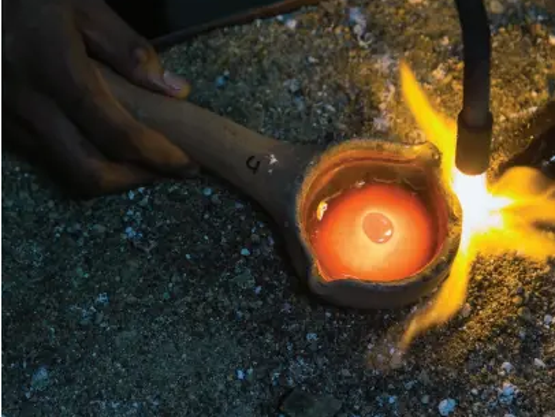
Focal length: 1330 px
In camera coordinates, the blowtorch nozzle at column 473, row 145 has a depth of 0.534 metres.
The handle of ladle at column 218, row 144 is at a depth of 0.635 metres.
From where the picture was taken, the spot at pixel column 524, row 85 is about 0.673 metres away.
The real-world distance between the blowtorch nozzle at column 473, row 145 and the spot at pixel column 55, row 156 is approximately 0.212 metres.
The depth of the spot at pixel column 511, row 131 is 0.663 metres.
